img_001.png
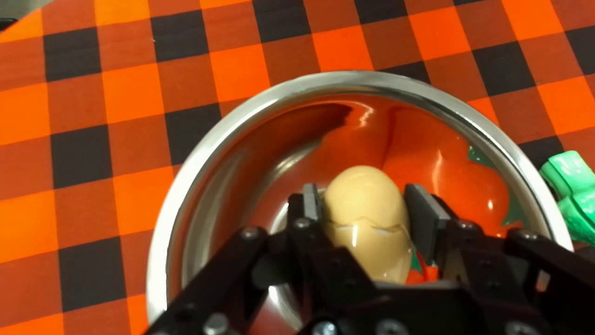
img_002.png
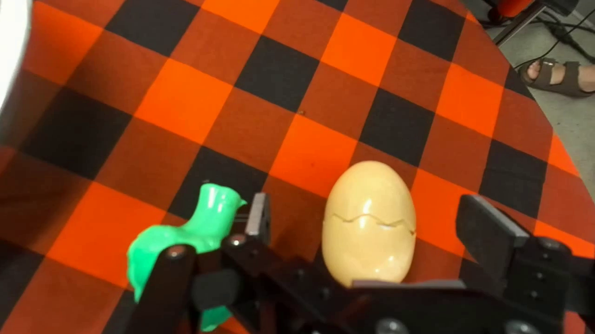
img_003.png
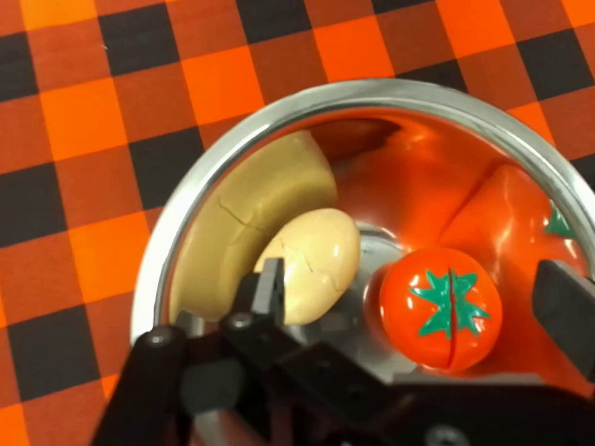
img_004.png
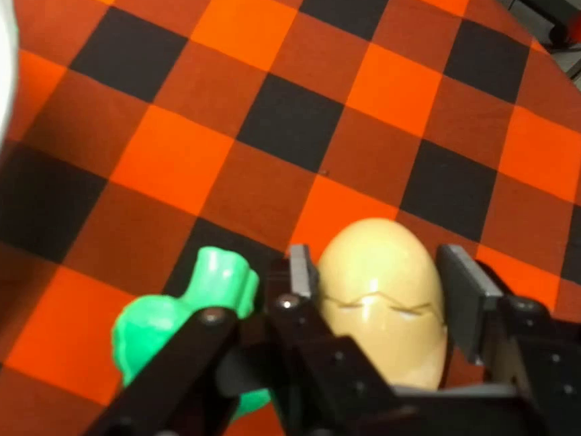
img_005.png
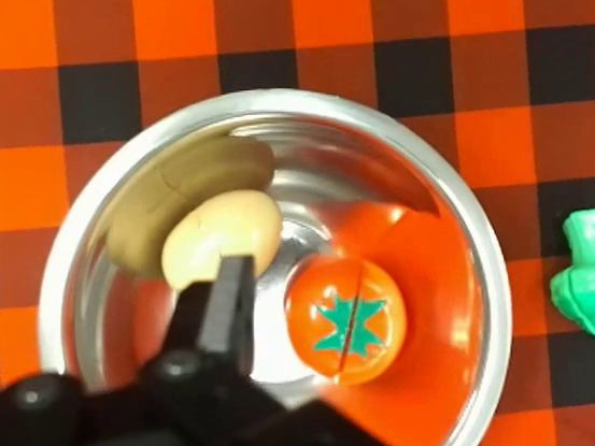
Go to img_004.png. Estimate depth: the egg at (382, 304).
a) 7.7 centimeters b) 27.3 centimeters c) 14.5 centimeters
c
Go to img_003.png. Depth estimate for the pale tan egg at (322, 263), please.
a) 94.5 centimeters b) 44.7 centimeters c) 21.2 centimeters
c
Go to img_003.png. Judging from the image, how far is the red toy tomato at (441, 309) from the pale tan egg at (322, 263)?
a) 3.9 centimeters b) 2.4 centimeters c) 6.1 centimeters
c
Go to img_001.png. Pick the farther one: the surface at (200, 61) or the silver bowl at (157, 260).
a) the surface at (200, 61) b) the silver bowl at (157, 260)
a
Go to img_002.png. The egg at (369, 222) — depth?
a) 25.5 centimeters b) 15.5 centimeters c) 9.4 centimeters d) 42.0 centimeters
b
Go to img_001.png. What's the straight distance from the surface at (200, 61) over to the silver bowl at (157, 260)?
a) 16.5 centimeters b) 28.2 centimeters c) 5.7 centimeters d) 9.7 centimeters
a
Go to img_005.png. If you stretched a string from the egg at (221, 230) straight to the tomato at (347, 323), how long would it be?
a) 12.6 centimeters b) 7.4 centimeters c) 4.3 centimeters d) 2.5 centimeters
b
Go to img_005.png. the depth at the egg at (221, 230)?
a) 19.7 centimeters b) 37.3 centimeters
b
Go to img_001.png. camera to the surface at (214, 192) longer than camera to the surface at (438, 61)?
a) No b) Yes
a
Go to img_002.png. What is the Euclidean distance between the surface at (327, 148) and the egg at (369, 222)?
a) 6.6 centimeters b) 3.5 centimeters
a
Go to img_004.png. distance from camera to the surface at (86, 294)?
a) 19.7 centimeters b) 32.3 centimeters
a
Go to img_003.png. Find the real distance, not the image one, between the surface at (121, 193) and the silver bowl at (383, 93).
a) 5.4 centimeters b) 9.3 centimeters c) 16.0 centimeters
c
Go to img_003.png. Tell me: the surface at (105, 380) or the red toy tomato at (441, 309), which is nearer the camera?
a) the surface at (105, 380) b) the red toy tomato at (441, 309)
b
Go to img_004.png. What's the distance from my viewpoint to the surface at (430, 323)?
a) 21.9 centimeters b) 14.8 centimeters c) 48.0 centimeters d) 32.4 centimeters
b
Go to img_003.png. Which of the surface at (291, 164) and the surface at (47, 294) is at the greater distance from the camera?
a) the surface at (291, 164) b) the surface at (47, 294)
b
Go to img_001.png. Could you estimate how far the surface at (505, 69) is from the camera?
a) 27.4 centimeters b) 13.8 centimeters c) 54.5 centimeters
a
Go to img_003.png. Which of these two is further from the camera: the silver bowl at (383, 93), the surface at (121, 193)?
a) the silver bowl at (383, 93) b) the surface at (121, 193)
b
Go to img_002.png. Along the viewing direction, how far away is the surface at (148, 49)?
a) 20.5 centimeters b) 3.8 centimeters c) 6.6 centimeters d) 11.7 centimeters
a
